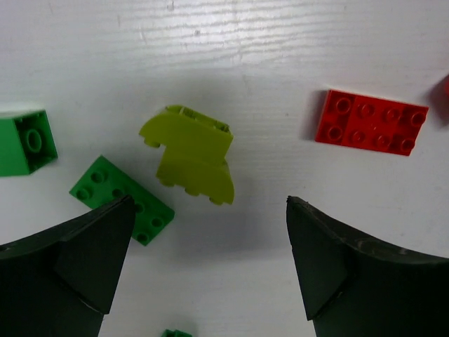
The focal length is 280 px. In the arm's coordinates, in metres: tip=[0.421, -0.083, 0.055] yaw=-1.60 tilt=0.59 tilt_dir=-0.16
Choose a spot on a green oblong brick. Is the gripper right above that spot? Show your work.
Green oblong brick: at (105, 184)
Spot straight below the gripper: (208, 193)
Offset right in the image ≈ -0.065 m
Offset up in the image ≈ 0.000 m
Image right, in the arm's axes = (cos(yaw), sin(yaw)) = (cos(-1.60), sin(-1.60)) = (-0.029, -1.000)
Image up, in the arm's axes = (-sin(yaw), cos(yaw)) = (1.000, -0.029)
Move = offset right × image right + offset up × image up = -0.065 × (-0.029, -1.000) + 0.000 × (1.000, -0.029) = (0.002, 0.065) m
Target = tip + move = (0.421, -0.083) + (0.002, 0.065) = (0.423, -0.018) m
Distance to move = √(0.002² + 0.065²) = 0.065 m
Lined up (within 0.02 m)? 0.065 ≥ 0.02, so no
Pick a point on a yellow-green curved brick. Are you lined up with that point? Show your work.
Yellow-green curved brick: at (189, 160)
Spot straight below the gripper: (208, 193)
Offset right in the image ≈ -0.010 m
Offset up in the image ≈ 0.021 m
Image right, in the arm's axes = (cos(yaw), sin(yaw)) = (cos(-1.60), sin(-1.60)) = (-0.029, -1.000)
Image up, in the arm's axes = (-sin(yaw), cos(yaw)) = (1.000, -0.029)
Move = offset right × image right + offset up × image up = -0.010 × (-0.029, -1.000) + 0.021 × (1.000, -0.029) = (0.021, 0.009) m
Target = tip + move = (0.421, -0.083) + (0.021, 0.009) = (0.442, -0.074) m
Distance to move = √(0.021² + 0.009²) = 0.023 m
Lined up (within 0.02 m)? 0.023 ≥ 0.02, so no
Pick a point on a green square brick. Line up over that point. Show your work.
Green square brick: at (24, 142)
Spot straight below the gripper: (208, 193)
Offset right in the image ≈ -0.100 m
Offset up in the image ≈ 0.030 m
Image right, in the arm's axes = (cos(yaw), sin(yaw)) = (cos(-1.60), sin(-1.60)) = (-0.029, -1.000)
Image up, in the arm's axes = (-sin(yaw), cos(yaw)) = (1.000, -0.029)
Move = offset right × image right + offset up × image up = -0.100 × (-0.029, -1.000) + 0.030 × (1.000, -0.029) = (0.033, 0.099) m
Target = tip + move = (0.421, -0.083) + (0.033, 0.099) = (0.454, 0.016) m
Distance to move = √(0.033² + 0.099²) = 0.104 m
Lined up already (within 0.02 m)? 0.104 ≥ 0.02, so no
